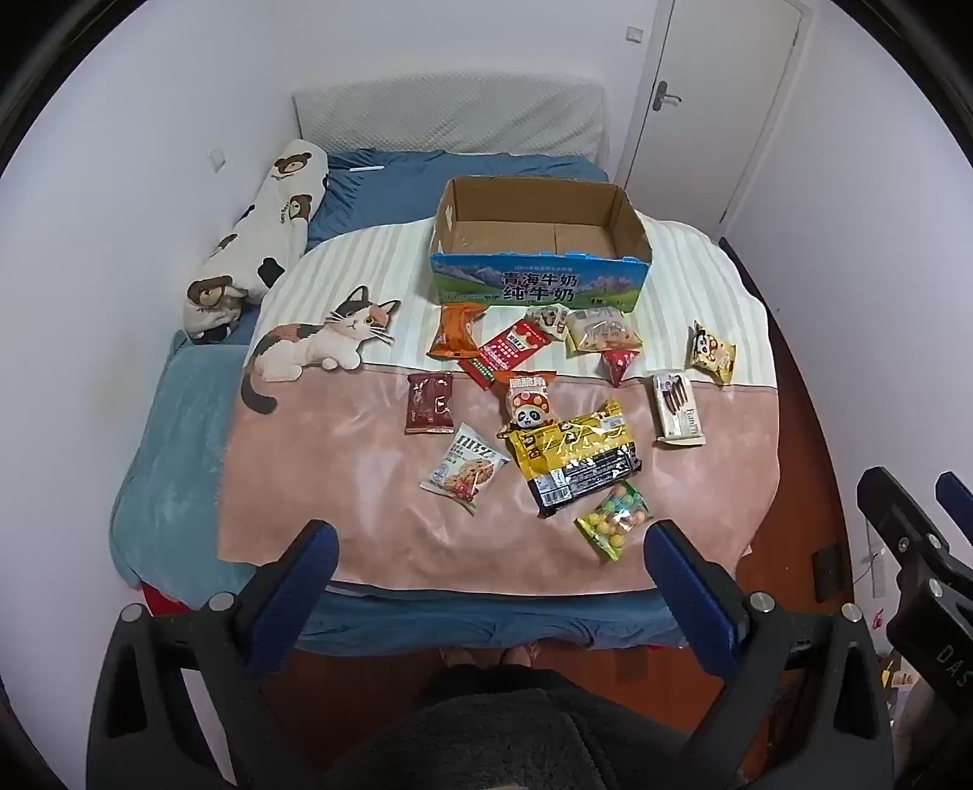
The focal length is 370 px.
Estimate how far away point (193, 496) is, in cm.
62.5
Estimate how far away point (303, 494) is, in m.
0.445
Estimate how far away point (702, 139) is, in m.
1.302
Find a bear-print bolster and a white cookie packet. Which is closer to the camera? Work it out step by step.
Bear-print bolster: pixel (262, 243), depth ≈ 94.7 cm
White cookie packet: pixel (466, 475), depth ≈ 46.9 cm
Compare the depths: 46.9 < 94.7
Closer: white cookie packet
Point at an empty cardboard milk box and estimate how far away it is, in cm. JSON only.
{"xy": [540, 243], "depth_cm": 65.3}
